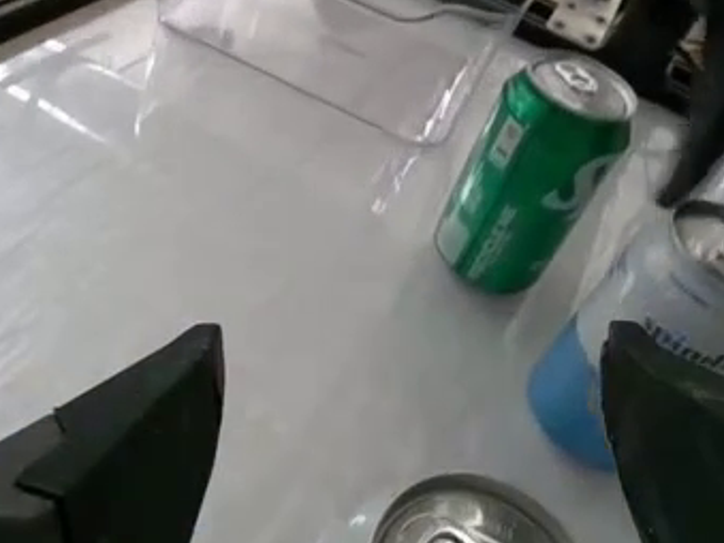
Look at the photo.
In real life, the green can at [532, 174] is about 5.1 in long.
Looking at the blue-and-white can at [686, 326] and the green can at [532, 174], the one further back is the green can.
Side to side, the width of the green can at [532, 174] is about 2.4 in.
